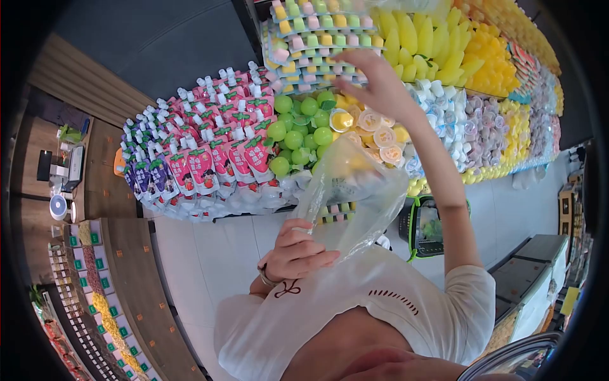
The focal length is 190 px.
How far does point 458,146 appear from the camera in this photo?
45.4 centimetres

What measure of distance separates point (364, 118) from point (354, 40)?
189 mm

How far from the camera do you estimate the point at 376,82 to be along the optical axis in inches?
8.20

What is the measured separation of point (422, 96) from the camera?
0.377 meters

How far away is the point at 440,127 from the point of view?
415 millimetres

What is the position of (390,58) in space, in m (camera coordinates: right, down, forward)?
(0.213, -0.314, 0.361)

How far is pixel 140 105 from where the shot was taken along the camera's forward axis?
37.7 centimetres

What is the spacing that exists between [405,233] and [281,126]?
44.82 inches

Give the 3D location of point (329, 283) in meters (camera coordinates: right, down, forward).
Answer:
(0.037, 0.138, 0.253)

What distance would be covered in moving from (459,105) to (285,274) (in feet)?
2.053

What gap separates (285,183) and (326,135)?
15.0 cm

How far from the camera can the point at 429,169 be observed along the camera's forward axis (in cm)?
26.4

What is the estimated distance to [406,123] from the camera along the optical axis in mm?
227

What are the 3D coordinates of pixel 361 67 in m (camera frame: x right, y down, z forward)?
(0.075, -0.155, 0.209)

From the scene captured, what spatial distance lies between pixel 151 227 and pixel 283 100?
1.927 metres

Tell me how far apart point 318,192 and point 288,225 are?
0.063 meters

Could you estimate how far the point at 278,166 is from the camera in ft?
1.477

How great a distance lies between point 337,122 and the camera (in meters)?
0.442
